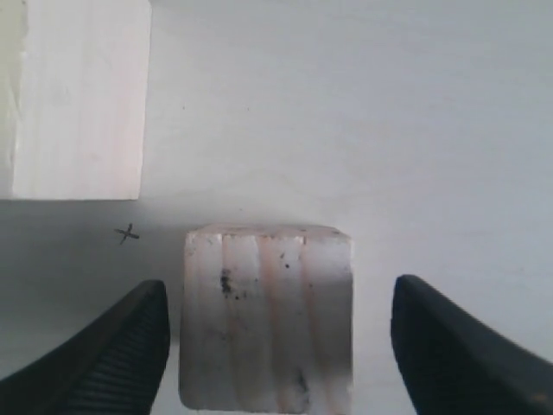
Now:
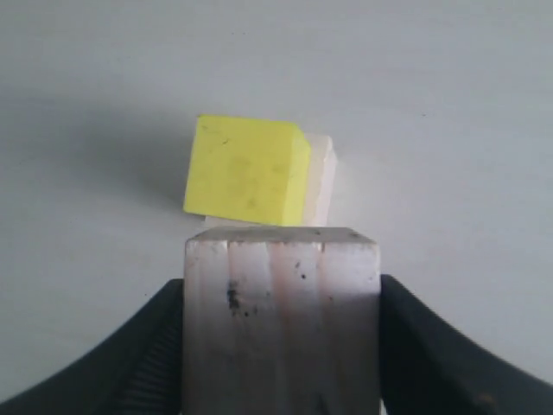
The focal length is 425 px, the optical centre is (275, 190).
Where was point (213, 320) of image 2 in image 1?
moved
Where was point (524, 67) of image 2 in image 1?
out of view
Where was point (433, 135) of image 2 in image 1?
out of view
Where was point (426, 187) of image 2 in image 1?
[334, 42]
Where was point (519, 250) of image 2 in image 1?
[519, 144]
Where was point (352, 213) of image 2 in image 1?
[195, 115]
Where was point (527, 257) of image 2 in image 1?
[534, 155]
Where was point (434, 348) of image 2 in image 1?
on the gripper
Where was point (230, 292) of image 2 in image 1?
moved
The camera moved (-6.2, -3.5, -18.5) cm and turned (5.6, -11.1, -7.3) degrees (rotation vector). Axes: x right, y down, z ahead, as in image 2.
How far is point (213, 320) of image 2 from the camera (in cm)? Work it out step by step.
Same point in image 1: it moved, so can't triangulate
Estimated depth ~ 10.0 cm
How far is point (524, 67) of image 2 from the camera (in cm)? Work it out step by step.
Same point in image 1: out of view, so can't triangulate
Estimated depth ~ 35.2 cm
